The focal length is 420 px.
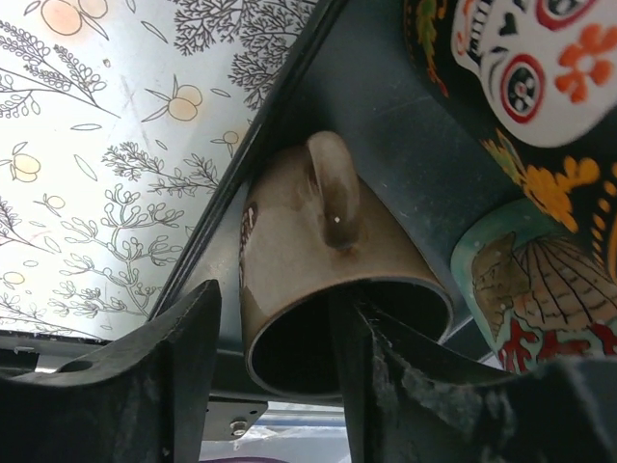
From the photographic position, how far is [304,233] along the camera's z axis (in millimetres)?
126

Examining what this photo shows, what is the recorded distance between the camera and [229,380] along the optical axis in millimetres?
299

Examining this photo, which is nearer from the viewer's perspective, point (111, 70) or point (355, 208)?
point (355, 208)

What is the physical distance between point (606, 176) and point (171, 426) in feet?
0.320

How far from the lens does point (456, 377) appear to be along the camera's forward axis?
64 mm

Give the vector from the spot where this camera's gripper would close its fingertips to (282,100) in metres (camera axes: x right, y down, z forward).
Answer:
(0.003, -0.068, 0.006)

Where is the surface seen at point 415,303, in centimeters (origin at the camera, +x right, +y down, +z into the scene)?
(3.6, 2.4, 14.4)

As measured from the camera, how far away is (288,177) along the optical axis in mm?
151

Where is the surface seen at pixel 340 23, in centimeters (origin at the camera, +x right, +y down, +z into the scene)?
(1.1, -7.4, 15.0)

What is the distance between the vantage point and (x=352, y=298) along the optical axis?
0.120 metres

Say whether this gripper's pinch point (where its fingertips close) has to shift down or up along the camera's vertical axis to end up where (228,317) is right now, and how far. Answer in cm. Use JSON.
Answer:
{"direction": "down", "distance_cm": 3.3}

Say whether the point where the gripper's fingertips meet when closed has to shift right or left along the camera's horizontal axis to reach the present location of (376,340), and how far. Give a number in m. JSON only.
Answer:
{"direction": "right", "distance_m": 0.027}

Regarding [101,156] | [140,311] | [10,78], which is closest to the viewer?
[10,78]

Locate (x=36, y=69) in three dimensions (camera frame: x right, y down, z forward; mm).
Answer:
(-93, -55, 135)

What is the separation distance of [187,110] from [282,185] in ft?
0.162

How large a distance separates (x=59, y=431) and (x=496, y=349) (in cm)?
21.5

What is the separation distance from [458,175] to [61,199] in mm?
186

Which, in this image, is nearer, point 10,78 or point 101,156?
point 10,78

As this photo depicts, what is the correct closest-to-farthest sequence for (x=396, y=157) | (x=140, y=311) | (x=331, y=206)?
(x=331, y=206)
(x=396, y=157)
(x=140, y=311)

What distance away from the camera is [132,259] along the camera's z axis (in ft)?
0.663

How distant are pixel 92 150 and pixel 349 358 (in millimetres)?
126

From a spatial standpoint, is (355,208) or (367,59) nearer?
(355,208)

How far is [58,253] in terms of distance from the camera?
7.42 inches

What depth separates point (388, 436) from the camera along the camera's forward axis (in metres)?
0.076

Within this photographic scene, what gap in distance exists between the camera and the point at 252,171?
0.177 m

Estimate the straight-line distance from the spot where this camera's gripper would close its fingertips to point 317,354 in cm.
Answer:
3.1

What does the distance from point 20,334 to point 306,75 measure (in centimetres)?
21.1
